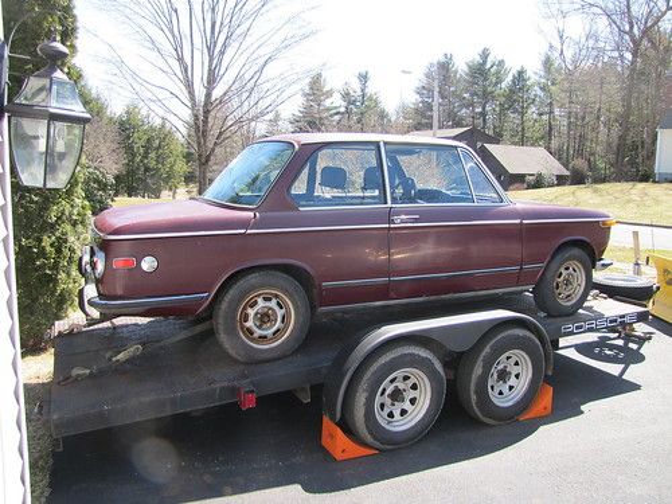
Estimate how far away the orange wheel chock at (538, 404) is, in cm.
457.4
